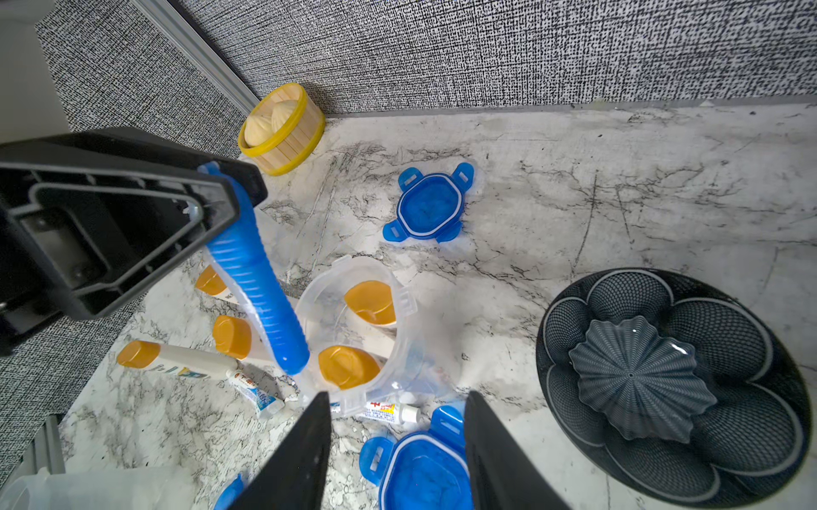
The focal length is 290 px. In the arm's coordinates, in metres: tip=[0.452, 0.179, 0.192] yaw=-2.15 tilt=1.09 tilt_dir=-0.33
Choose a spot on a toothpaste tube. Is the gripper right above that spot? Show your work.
Toothpaste tube: at (268, 404)
Spot straight below the gripper: (494, 430)
Gap right in the image ≈ -0.243 m
Gap up in the image ≈ 0.024 m
Image right, in the arm's axes = (cos(yaw), sin(yaw)) = (cos(-2.15), sin(-2.15)) = (-0.547, -0.837)
Image up, in the arm's axes = (-sin(yaw), cos(yaw)) = (0.837, -0.547)
Move = gap right × image right + gap up × image up = -0.243 × (-0.547, -0.837) + 0.024 × (0.837, -0.547) = (0.153, 0.190) m
New position = tip + move = (0.452, 0.179) + (0.153, 0.190) = (0.605, 0.369) m
Length of the move = √(0.153² + 0.190²) = 0.244 m
Lined up (within 0.02 m)? 0.244 ≥ 0.02, so no
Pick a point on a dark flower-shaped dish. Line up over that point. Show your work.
Dark flower-shaped dish: at (673, 386)
Spot straight below the gripper: (494, 430)
Gap right in the image ≈ 0.120 m
Gap up in the image ≈ 0.023 m
Image right, in the arm's axes = (cos(yaw), sin(yaw)) = (cos(-2.15), sin(-2.15)) = (-0.547, -0.837)
Image up, in the arm's axes = (-sin(yaw), cos(yaw)) = (0.837, -0.547)
Move = gap right × image right + gap up × image up = 0.120 × (-0.547, -0.837) + 0.023 × (0.837, -0.547) = (-0.046, -0.113) m
New position = tip + move = (0.452, 0.179) + (-0.046, -0.113) = (0.406, 0.066) m
Length of the move = √((-0.046)² + (-0.113)²) = 0.122 m
Already lined up (within 0.02 m)? 0.122 ≥ 0.02, so no
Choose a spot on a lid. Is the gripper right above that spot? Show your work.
Lid: at (231, 328)
Spot straight below the gripper: (494, 430)
Gap right in the image ≈ -0.187 m
Gap up in the image ≈ 0.067 m
Image right, in the arm's axes = (cos(yaw), sin(yaw)) = (cos(-2.15), sin(-2.15)) = (-0.547, -0.837)
Image up, in the arm's axes = (-sin(yaw), cos(yaw)) = (0.837, -0.547)
Move = gap right × image right + gap up × image up = -0.187 × (-0.547, -0.837) + 0.067 × (0.837, -0.547) = (0.158, 0.120) m
New position = tip + move = (0.452, 0.179) + (0.158, 0.120) = (0.610, 0.299) m
Length of the move = √(0.158² + 0.120²) = 0.198 m
Lined up (within 0.02 m)? 0.198 ≥ 0.02, so no
